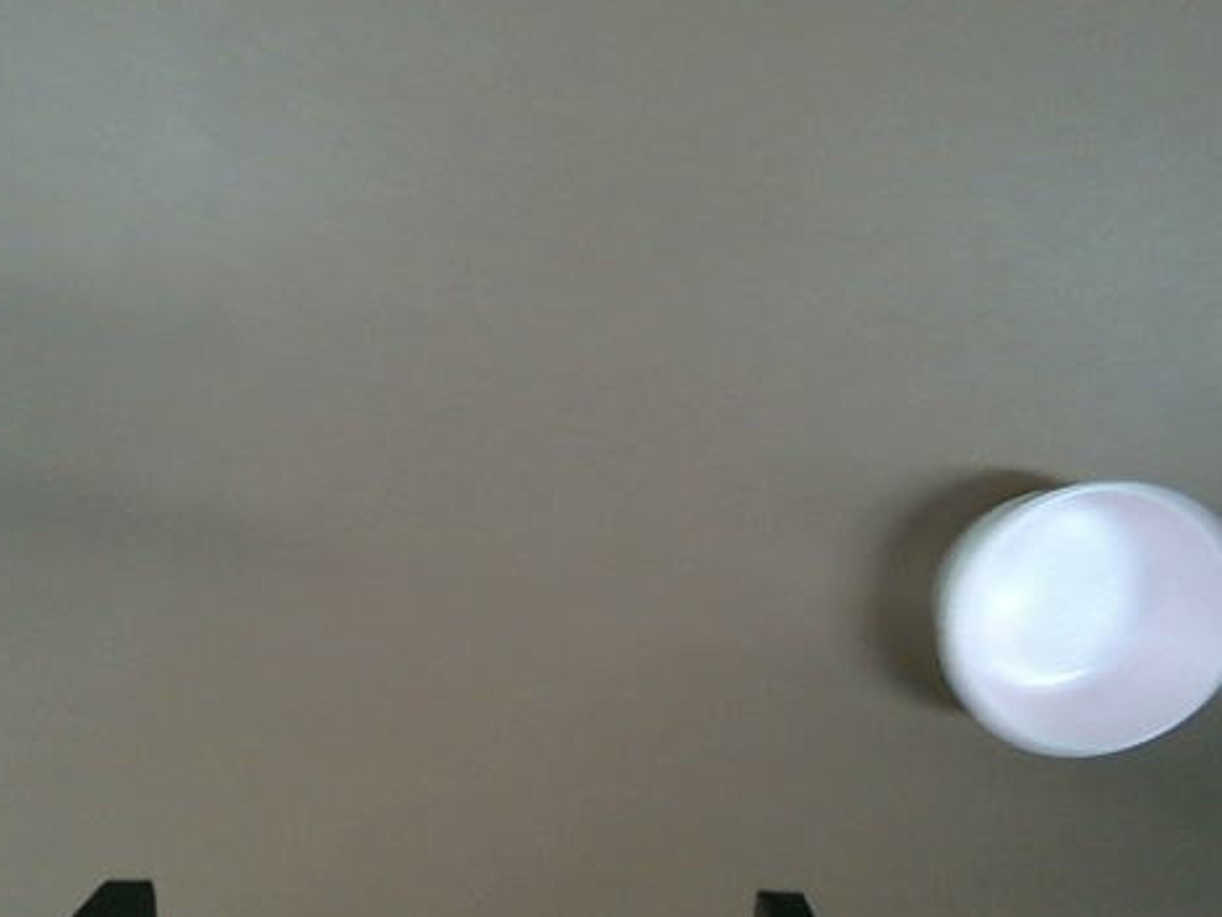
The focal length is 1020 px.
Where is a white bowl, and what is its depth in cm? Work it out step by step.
Pixel: (1090, 599)
Opposite edges: (1094, 484), (1094, 753)
Size in pixels = 753 − 484 = 269 px
Actual size ≈ 11.7 cm
Distance from the camera = focal length × actual size / size in pixels = 1020 × 11.7 / 269 = 44.4 cm
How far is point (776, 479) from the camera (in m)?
0.465
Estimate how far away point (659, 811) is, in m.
0.507
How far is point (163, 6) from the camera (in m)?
0.440
